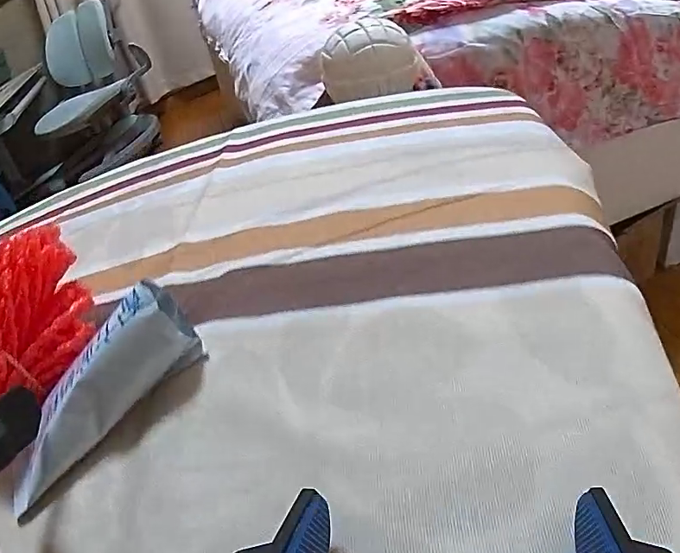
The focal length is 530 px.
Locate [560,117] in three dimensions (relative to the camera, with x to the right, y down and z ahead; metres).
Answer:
(0.264, -0.210, 0.611)

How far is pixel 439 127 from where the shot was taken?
0.28 metres

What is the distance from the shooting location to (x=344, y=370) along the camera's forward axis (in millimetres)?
161

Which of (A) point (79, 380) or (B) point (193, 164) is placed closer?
(A) point (79, 380)

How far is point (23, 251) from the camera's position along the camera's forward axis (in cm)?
17.6

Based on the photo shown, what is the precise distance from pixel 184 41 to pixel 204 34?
1517 millimetres

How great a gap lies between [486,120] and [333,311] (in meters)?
0.16

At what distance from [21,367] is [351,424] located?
121mm

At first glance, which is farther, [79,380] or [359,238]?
[359,238]

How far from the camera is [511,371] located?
145 mm

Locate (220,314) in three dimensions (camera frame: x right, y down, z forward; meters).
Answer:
(-0.045, 0.013, 0.196)

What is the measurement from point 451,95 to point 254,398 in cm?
23.4

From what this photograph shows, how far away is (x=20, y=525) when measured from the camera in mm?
148

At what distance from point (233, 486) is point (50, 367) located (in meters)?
0.09

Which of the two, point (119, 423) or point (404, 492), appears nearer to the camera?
point (404, 492)

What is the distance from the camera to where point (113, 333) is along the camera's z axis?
157mm

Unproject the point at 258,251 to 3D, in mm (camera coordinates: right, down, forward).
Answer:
(-34, -11, 221)

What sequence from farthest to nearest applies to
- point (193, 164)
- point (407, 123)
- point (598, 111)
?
point (598, 111) → point (193, 164) → point (407, 123)

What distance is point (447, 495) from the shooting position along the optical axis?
0.12m

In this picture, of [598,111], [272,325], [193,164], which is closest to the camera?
[272,325]

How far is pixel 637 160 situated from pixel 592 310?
2.244ft

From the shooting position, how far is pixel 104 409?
0.16 m

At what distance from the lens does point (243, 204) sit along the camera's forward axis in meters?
0.26
